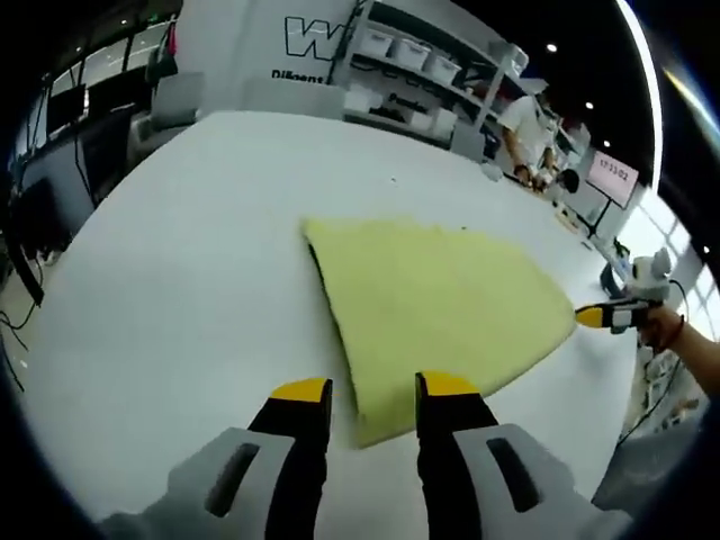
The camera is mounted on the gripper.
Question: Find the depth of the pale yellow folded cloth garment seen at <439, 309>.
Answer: Approx. 7.9 in.

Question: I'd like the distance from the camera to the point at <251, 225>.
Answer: Approx. 8.5 in.

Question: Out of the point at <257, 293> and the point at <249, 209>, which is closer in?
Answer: The point at <257, 293>.

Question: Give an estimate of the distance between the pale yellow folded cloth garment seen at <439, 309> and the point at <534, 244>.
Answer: Approx. 17.1 in.

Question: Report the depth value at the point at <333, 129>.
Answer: Approx. 25.1 in.

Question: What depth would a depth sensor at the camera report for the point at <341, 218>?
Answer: Approx. 10.7 in.

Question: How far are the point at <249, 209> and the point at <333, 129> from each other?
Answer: Approx. 21.4 in.

